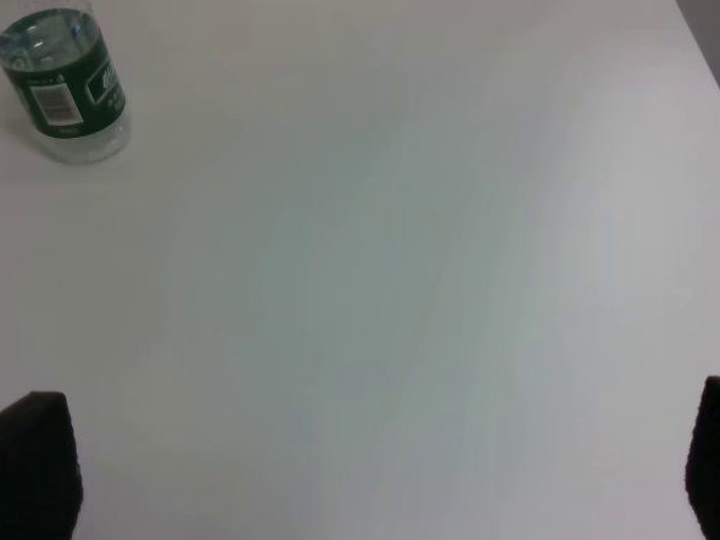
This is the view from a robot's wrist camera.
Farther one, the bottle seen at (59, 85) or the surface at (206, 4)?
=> The surface at (206, 4)
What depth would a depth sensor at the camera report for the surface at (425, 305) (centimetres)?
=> Around 37.9 centimeters
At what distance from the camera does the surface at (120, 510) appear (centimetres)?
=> Around 31.9 centimeters
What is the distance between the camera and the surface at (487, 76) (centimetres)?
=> Around 49.1 centimeters
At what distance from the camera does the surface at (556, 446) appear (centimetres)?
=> Around 33.0 centimeters
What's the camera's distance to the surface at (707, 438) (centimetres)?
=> Around 11.2 centimeters
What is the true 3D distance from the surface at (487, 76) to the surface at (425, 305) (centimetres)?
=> Around 19.2 centimeters
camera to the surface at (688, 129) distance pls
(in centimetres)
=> Around 45.4 centimeters
